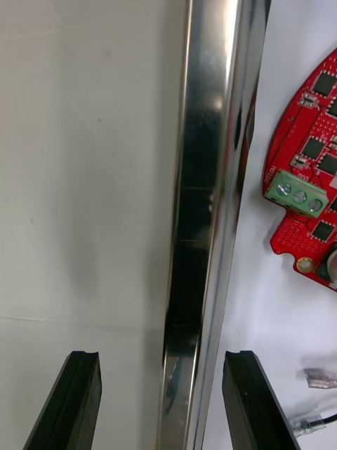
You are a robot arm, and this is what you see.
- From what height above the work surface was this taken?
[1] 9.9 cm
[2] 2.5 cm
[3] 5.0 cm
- [1]
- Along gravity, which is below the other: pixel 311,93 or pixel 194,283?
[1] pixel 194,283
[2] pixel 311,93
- [2]
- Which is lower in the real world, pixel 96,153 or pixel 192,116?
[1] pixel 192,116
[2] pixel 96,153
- [2]
